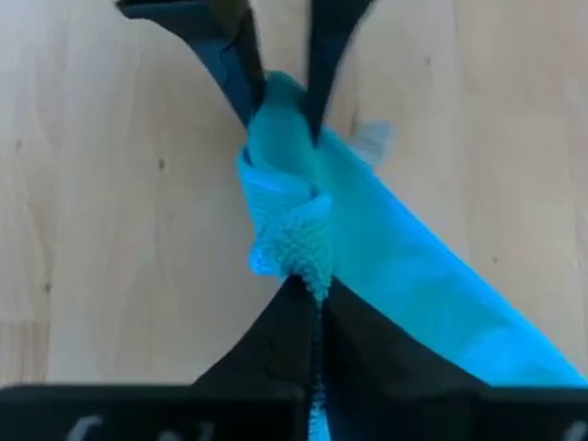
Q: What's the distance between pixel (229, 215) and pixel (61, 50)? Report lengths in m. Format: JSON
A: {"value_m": 0.120}
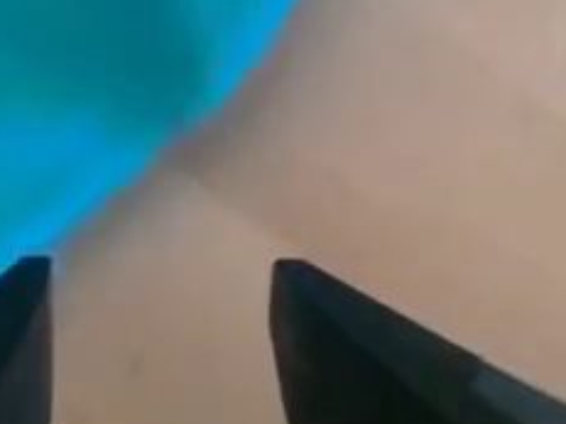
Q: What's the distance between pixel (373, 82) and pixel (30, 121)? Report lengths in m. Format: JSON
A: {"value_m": 0.064}
